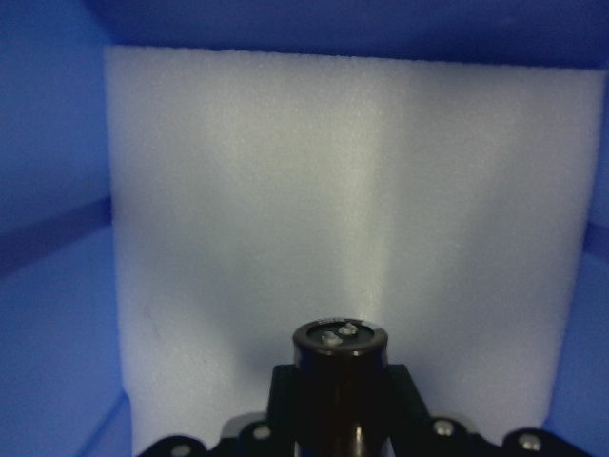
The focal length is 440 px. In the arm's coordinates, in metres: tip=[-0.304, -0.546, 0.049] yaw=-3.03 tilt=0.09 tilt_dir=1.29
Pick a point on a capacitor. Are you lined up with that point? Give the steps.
Capacitor: pixel (340, 362)
Going straight down, the gripper lands at: (337, 355)
Gap right in the picture: about -0.001 m
Gap up in the picture: about 0.026 m
Picture right, in the arm's axes = (cos(yaw), sin(yaw)) = (cos(-3.03), sin(-3.03)) = (-0.994, -0.111)
Picture up, in the arm's axes = (-sin(yaw), cos(yaw)) = (0.111, -0.994)
Move = gap right * picture right + gap up * picture up = -0.001 * (-0.994, -0.111) + 0.026 * (0.111, -0.994) = (0.004, -0.026) m
New position = tip + move = (-0.304, -0.546) + (0.004, -0.026) = (-0.300, -0.572) m
Length of the move = sqrt(0.004^2 + (-0.026)^2) = 0.026 m
Lined up (within 0.02 m)? 0.026 >= 0.02, so no
